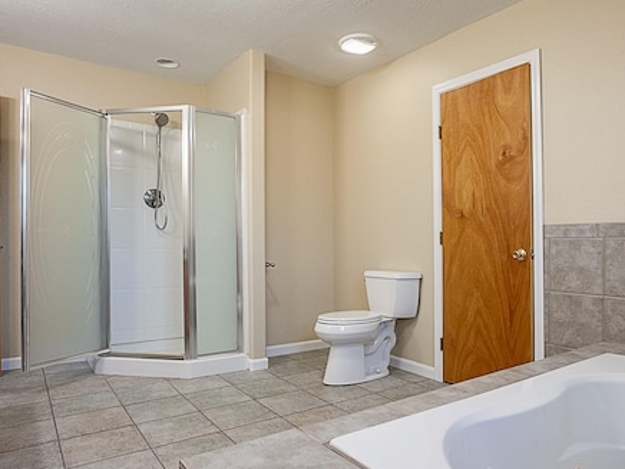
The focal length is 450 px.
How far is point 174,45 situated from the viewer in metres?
3.32

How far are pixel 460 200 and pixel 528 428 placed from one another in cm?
177

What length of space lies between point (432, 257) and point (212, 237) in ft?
5.25

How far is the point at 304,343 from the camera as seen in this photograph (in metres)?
3.89

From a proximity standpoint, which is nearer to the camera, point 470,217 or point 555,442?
point 555,442

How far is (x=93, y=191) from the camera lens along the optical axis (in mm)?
3463

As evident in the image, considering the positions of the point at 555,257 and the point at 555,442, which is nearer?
the point at 555,442

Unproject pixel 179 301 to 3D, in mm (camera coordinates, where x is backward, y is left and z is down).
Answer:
(-3814, 1056, 545)

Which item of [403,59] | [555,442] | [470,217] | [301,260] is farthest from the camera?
[301,260]

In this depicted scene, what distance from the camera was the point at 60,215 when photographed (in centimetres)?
325

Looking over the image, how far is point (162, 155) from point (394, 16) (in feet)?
6.97

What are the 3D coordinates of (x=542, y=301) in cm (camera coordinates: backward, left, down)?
(-227, -121, 35)

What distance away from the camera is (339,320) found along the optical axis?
2876 mm

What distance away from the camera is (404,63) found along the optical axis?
128 inches

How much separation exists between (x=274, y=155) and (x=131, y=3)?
146cm

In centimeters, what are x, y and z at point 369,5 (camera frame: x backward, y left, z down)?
(-260, -33, -132)

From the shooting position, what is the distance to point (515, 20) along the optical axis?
247cm

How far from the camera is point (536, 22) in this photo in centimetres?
235

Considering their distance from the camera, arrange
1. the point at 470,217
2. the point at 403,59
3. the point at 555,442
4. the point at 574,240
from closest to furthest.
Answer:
the point at 555,442
the point at 574,240
the point at 470,217
the point at 403,59

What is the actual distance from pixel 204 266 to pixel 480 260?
194 centimetres

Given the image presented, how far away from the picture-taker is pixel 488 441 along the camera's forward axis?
112 centimetres

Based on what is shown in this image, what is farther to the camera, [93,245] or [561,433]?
[93,245]

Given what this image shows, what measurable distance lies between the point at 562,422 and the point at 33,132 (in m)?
3.29
